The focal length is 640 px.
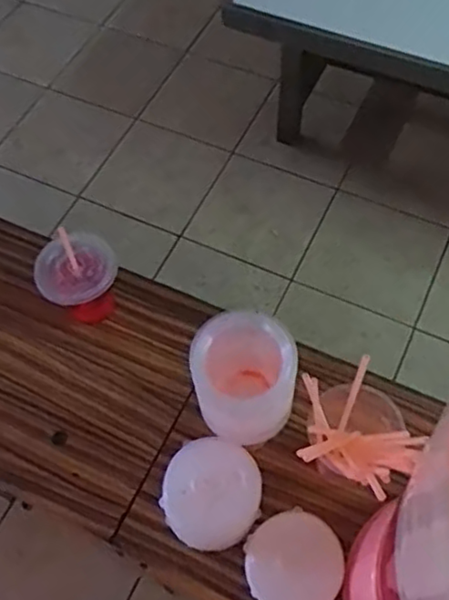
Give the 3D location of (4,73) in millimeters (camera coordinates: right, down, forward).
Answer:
(-623, -640, 1801)

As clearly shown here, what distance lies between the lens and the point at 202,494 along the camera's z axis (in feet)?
1.998

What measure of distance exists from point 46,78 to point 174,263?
690 mm

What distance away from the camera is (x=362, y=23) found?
1.378 meters

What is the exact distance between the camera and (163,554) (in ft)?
2.151

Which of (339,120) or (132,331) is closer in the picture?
(132,331)

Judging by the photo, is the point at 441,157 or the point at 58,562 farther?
the point at 441,157

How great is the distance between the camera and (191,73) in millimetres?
1728

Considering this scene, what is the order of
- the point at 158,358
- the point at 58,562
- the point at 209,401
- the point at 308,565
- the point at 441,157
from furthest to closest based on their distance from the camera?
the point at 441,157 → the point at 58,562 → the point at 158,358 → the point at 308,565 → the point at 209,401

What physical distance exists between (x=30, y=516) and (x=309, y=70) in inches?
45.46

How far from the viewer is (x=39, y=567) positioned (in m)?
1.208

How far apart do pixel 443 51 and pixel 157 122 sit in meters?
0.727

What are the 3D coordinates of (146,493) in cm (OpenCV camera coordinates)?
(-8.5, 20.9, 68.8)

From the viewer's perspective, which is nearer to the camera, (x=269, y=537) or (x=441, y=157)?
(x=269, y=537)

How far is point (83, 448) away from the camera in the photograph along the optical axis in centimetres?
72.0

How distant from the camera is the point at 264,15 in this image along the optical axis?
1278mm

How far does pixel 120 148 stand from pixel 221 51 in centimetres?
39.4

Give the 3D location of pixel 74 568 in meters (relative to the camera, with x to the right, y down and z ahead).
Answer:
(-0.281, 0.502, 1.194)

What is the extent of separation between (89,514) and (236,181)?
107.1cm

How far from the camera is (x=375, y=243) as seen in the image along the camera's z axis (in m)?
1.486

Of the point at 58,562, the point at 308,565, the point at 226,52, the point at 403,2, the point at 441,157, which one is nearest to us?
the point at 308,565

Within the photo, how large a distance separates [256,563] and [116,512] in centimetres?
16.5

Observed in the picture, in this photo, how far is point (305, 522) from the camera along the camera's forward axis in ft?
2.063
